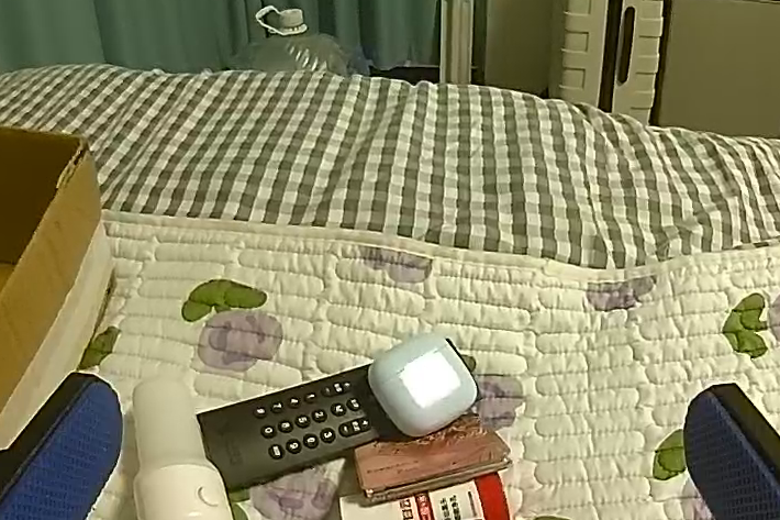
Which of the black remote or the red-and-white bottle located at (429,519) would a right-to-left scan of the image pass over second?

the black remote

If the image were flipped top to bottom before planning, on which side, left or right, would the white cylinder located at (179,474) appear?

left

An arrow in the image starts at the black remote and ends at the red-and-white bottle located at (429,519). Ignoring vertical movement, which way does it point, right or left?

right

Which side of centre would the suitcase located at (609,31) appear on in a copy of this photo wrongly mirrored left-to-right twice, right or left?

right

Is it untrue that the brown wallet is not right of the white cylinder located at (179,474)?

yes

